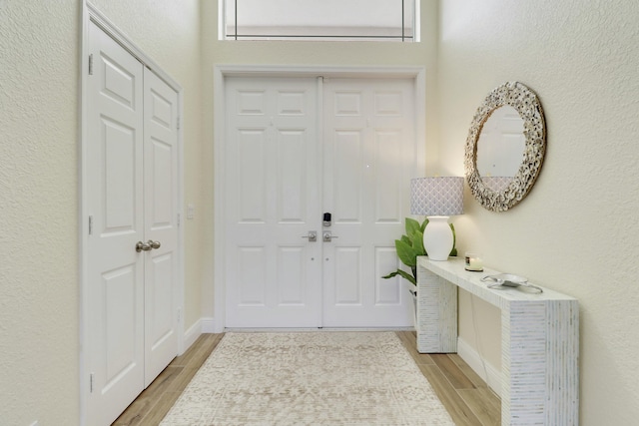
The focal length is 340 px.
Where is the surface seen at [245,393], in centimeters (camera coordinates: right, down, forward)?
(-46, 112, 208)

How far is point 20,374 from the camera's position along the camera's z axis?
121 centimetres

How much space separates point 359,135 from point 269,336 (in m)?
2.03

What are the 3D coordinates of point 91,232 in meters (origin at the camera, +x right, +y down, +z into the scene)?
(-1.08, 0.09, 1.60)

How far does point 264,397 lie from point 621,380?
173 centimetres

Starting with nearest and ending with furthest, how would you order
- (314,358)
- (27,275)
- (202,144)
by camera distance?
(27,275), (314,358), (202,144)

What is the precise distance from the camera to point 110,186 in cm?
176

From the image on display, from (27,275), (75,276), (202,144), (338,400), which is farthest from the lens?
(202,144)

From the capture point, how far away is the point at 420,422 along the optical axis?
5.91 feet

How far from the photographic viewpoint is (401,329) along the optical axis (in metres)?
3.17

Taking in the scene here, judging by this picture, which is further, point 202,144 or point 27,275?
point 202,144

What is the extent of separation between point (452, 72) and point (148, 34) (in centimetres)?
231

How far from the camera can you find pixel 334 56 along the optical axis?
3.10 metres

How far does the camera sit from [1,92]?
1.14 meters

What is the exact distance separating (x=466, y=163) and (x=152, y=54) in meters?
2.31

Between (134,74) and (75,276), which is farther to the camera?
(134,74)

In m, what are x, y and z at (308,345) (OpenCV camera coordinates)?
(-0.10, 1.10, 2.79)

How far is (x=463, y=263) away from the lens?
2.38 m

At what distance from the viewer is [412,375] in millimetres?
2297

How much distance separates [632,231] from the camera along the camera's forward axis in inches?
48.8

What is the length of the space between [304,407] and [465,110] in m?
2.35

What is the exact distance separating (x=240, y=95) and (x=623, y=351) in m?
3.15

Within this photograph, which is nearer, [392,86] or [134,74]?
[134,74]
